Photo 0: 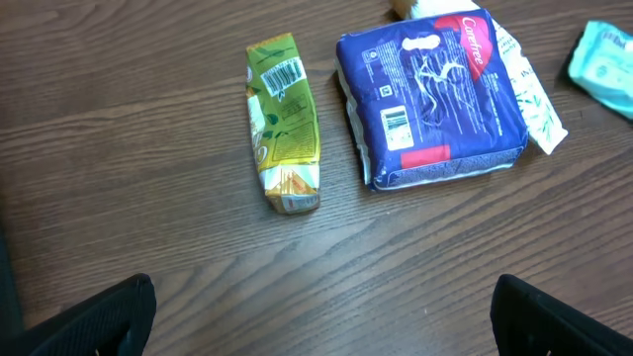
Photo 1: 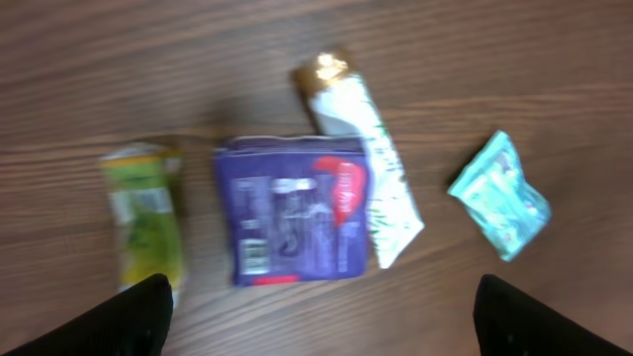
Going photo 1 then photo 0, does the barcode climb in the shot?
yes
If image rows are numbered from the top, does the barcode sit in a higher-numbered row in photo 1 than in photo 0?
yes
